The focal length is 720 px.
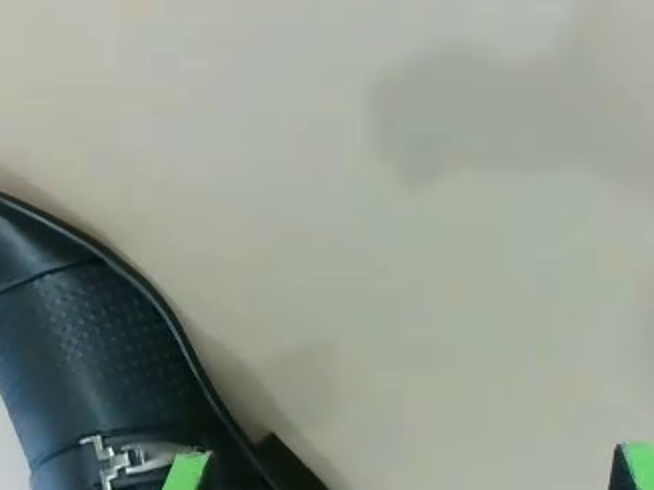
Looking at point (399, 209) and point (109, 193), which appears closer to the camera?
point (399, 209)

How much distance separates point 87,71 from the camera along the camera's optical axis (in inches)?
11.15

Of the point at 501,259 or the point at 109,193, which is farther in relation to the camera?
the point at 109,193

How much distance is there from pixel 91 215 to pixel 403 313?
14.6cm

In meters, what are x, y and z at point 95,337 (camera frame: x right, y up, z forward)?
(-0.101, -0.039, 0.302)

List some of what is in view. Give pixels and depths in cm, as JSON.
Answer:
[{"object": "shoe", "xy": [85, 355], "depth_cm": 29.9}]

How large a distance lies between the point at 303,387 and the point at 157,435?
0.07 m

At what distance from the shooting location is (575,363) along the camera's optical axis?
0.28 m

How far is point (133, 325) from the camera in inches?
12.12

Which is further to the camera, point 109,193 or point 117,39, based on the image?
point 109,193

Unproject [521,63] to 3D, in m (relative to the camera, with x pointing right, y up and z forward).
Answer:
(0.064, 0.061, 0.232)

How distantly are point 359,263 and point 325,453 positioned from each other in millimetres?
111

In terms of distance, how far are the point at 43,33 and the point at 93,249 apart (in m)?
0.10

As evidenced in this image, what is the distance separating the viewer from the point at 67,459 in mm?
285

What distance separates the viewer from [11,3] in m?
0.28

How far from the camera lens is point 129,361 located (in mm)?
301

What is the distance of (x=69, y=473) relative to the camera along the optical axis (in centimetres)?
28.2

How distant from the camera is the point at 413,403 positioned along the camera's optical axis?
1.025 ft
